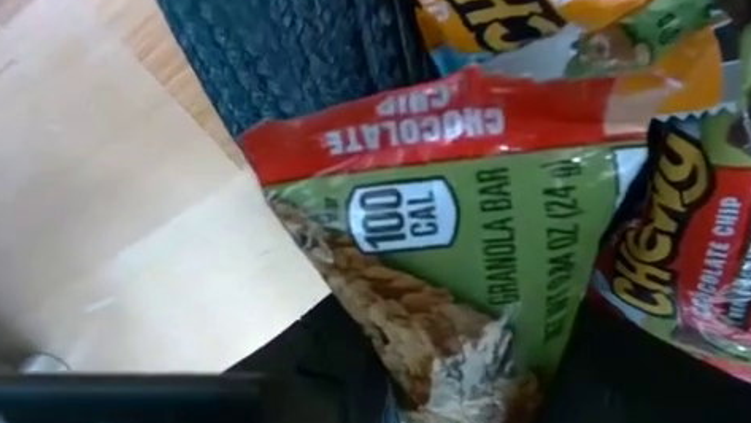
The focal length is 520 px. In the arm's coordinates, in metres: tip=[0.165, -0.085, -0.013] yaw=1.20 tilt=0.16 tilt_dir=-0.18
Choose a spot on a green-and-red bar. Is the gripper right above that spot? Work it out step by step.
Green-and-red bar: at (469, 274)
Where the gripper would land: (448, 280)
Error right in the image ≈ -0.002 m
Error up in the image ≈ 0.027 m
Image right, in the arm's axes = (cos(yaw), sin(yaw)) = (cos(1.20), sin(1.20)) = (0.362, 0.932)
Image up, in the arm's axes = (-sin(yaw), cos(yaw)) = (-0.932, 0.362)
Move = error right × image right + error up × image up = -0.002 × (0.362, 0.932) + 0.027 × (-0.932, 0.362) = (-0.026, 0.008) m
New position = tip + move = (0.165, -0.085) + (-0.026, 0.008) = (0.139, -0.077) m
Distance to move = √((-0.026)² + 0.008²) = 0.027 m
Lined up (within 0.02 m)? 0.027 ≥ 0.02, so no
